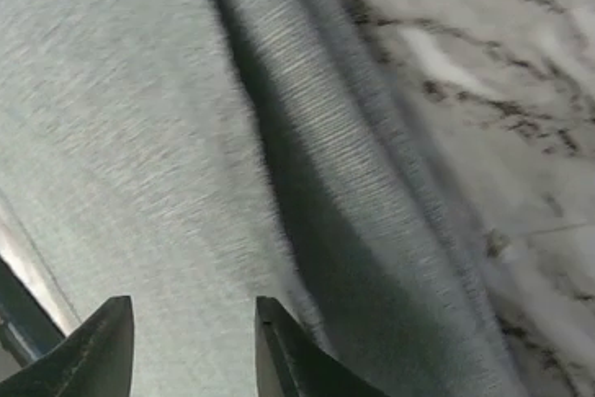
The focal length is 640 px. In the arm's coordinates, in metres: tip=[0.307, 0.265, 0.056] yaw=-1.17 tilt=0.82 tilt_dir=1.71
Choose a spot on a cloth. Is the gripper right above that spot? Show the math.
Cloth: at (110, 2)
Where the gripper would land: (290, 244)
Gap right in the image ≈ -0.073 m
Gap up in the image ≈ 0.045 m
Image right, in the arm's axes = (cos(yaw), sin(yaw)) = (cos(-1.17), sin(-1.17)) = (0.390, -0.921)
Image up, in the arm's axes = (-sin(yaw), cos(yaw)) = (0.921, 0.390)
Move = gap right · image right + gap up · image up = -0.073 · (0.390, -0.921) + 0.045 · (0.921, 0.390) = (0.013, 0.085) m
Goal = tip + move = (0.307, 0.265) + (0.013, 0.085) = (0.320, 0.350) m
Length of the move = √(0.013² + 0.085²) = 0.086 m
Lined up (within 0.02 m)? 0.086 ≥ 0.02, so no
